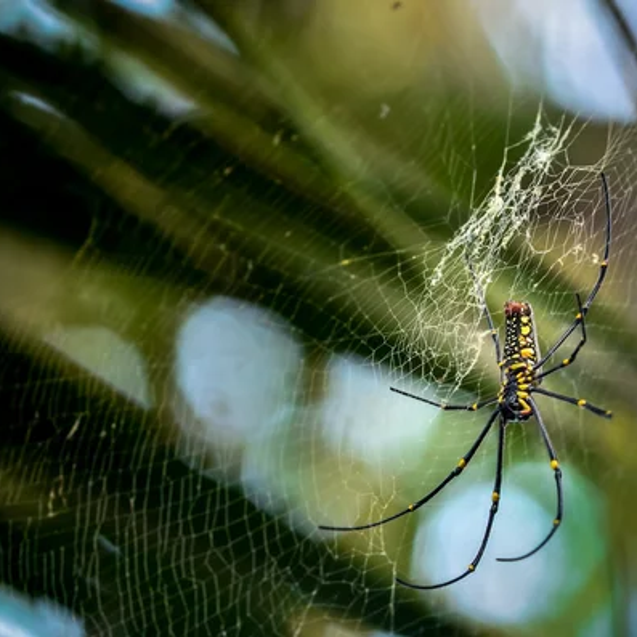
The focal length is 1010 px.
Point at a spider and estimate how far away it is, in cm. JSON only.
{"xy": [512, 401], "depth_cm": 33.3}
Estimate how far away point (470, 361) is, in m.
0.336
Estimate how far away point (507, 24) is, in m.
0.460
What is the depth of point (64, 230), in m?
0.474
